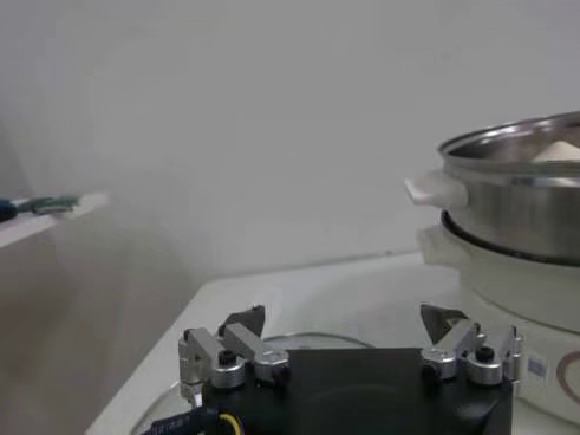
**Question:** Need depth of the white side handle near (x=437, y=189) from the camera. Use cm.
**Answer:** around 32.3 cm

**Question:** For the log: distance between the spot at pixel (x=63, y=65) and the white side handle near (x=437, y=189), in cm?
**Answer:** around 67.6 cm

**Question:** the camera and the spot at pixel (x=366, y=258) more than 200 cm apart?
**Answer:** no

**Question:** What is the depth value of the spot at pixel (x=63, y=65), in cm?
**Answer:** around 69.6 cm

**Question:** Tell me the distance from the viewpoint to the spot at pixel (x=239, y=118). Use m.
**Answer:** around 0.676 m

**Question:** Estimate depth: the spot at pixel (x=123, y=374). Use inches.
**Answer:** around 34.6 in

